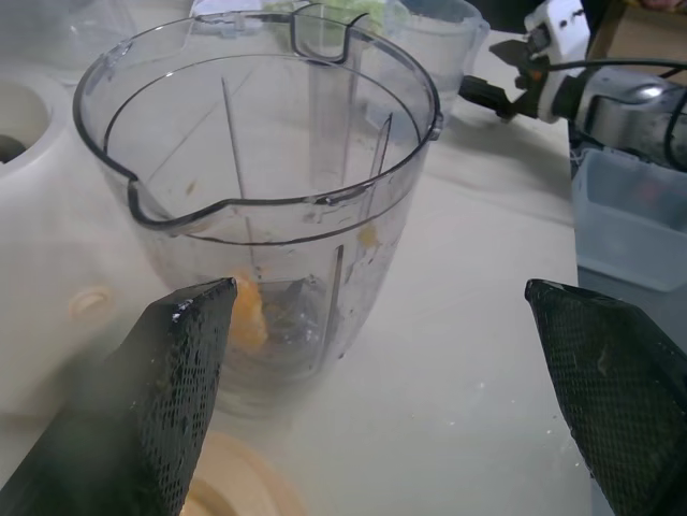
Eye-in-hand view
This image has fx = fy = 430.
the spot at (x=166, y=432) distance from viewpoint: 6.2 cm
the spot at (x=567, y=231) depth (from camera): 37.7 cm
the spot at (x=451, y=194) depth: 39.3 cm
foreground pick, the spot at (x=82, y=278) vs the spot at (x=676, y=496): The spot at (x=676, y=496)
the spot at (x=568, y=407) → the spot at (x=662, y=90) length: 38.7 cm
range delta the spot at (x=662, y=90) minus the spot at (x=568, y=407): 26.5 cm
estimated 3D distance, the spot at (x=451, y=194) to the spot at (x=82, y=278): 30.6 cm
